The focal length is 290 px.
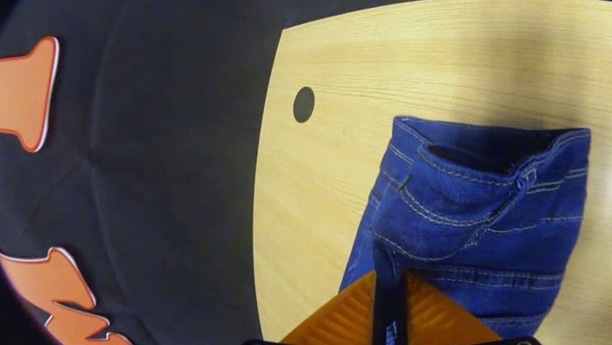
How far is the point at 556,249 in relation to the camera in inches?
4.35

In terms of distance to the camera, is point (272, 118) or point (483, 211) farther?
point (272, 118)

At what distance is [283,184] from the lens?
1.409 ft

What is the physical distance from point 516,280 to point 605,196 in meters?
0.083

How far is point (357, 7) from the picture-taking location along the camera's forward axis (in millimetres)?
441

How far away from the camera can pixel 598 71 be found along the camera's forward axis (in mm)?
87

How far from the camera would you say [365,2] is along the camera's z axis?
0.431m

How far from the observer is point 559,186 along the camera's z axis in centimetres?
11.1

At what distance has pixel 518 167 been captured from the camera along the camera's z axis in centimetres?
11.7

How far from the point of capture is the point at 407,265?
0.148 metres

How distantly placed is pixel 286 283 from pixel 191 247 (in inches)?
7.07

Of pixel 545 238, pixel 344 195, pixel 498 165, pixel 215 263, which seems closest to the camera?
pixel 545 238

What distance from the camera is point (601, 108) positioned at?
90 millimetres

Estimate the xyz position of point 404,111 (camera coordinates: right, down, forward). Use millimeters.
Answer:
(86, -62, 230)

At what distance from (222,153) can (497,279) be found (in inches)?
16.41

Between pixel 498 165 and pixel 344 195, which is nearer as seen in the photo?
pixel 498 165

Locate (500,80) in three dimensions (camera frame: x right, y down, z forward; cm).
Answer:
(13.4, -7.5, 15.1)

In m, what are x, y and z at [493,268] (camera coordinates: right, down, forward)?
(0.107, 0.069, 0.130)

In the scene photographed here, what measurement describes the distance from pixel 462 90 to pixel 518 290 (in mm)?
170

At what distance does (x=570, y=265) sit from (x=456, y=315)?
112mm

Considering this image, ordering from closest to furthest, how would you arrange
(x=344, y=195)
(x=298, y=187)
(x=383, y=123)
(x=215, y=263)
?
(x=383, y=123) → (x=344, y=195) → (x=298, y=187) → (x=215, y=263)

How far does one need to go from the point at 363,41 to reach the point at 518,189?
24.4 cm

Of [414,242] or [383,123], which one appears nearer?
[414,242]
